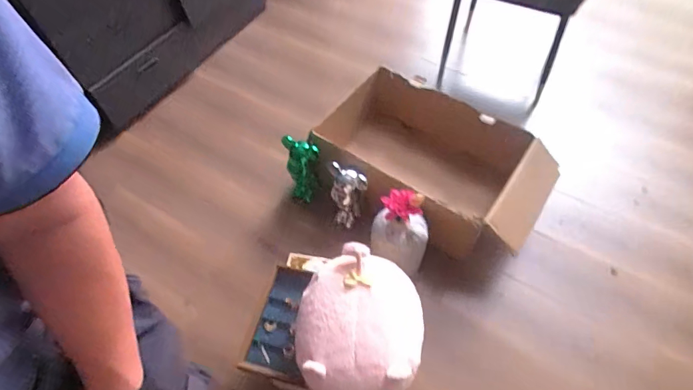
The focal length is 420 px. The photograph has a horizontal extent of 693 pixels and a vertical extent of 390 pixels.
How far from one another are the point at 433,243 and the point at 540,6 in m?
0.921

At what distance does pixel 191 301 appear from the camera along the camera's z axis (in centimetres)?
136.4

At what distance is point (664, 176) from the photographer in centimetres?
149.5

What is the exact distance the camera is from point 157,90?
5.287 feet

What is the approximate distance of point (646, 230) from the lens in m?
1.409

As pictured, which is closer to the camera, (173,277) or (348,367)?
(348,367)

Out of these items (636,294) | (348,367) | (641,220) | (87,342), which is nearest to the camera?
(87,342)

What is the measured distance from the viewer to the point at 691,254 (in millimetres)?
1345

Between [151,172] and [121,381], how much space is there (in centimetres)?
133.1

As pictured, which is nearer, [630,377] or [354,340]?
[354,340]

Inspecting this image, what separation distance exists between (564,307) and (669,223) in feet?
1.672

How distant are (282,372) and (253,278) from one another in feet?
1.741

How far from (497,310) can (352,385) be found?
0.675 meters

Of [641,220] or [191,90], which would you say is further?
[191,90]

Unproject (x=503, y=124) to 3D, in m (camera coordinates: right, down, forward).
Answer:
(0.513, -0.230, 1.365)

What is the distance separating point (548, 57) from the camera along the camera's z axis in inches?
68.60

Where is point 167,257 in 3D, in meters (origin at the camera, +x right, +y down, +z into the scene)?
(-0.613, 0.214, 1.431)

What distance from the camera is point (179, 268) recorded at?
1.416 m

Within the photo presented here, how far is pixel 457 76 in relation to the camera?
201.0cm

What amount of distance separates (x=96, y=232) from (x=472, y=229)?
1.032m

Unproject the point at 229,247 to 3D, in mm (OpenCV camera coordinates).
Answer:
(-405, 183, 1445)

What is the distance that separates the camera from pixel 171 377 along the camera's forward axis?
0.554m

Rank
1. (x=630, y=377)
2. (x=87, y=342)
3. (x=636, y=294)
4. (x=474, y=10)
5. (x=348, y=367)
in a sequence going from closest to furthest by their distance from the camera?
(x=87, y=342) → (x=348, y=367) → (x=630, y=377) → (x=636, y=294) → (x=474, y=10)
